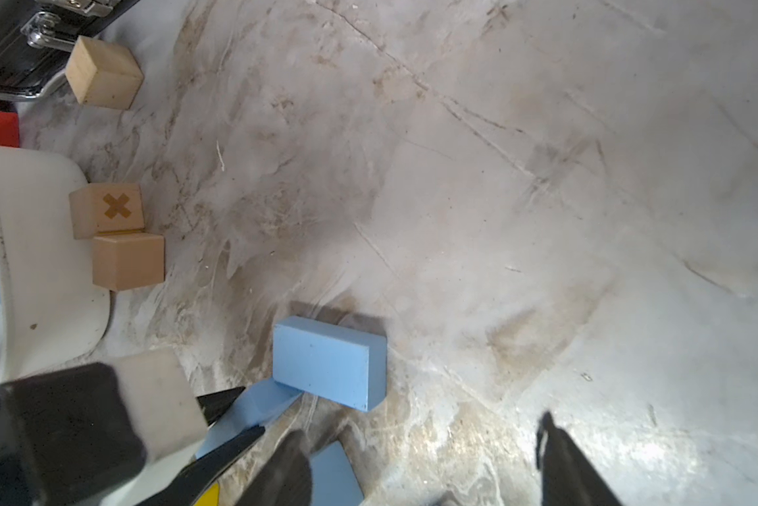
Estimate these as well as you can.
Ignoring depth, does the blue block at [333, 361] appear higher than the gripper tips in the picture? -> Yes.
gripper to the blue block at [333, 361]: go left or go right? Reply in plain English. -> Relative to the end effector, the blue block at [333, 361] falls on the left.
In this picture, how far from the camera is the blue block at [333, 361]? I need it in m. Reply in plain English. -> Seen from the camera, the blue block at [333, 361] lies at a depth of 0.207 metres.
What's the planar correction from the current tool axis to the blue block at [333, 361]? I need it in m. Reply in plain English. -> To line the gripper up with the blue block at [333, 361] in its own frame, it should move 0.045 metres left and 0.067 metres down.
